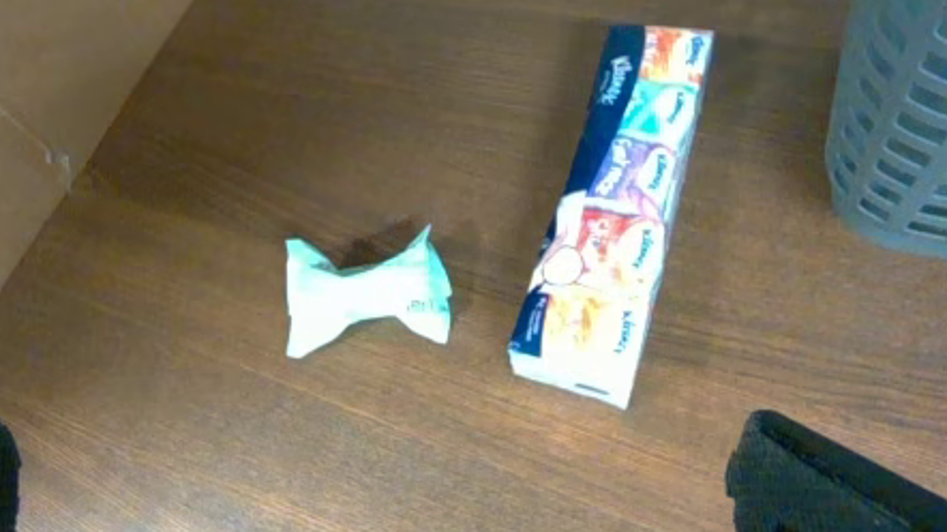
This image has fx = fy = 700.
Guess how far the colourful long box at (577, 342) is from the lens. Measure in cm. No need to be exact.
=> Estimated at 41 cm.
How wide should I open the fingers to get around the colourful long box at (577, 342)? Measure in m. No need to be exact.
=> Somewhere near 0.07 m.
